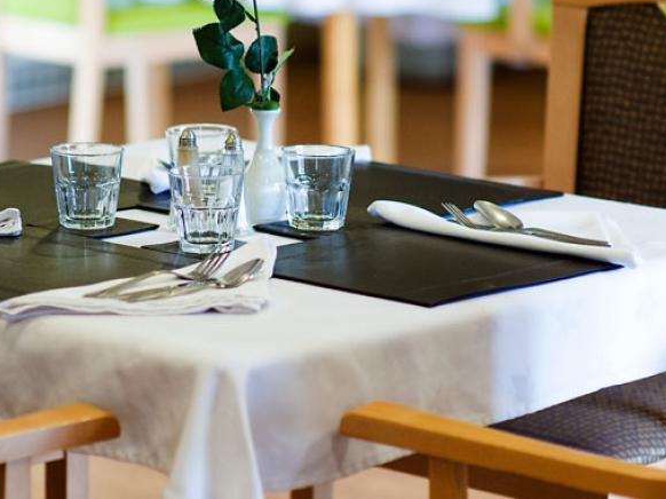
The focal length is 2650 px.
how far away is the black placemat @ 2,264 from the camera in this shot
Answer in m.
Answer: I'd estimate 2.358 meters.
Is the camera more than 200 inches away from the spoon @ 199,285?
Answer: no
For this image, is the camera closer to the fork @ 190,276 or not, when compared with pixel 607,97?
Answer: yes
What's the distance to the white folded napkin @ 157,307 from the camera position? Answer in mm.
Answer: Approximately 2184 millimeters.
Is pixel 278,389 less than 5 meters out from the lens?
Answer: yes
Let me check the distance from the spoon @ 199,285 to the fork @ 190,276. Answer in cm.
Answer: ~2.4 centimeters
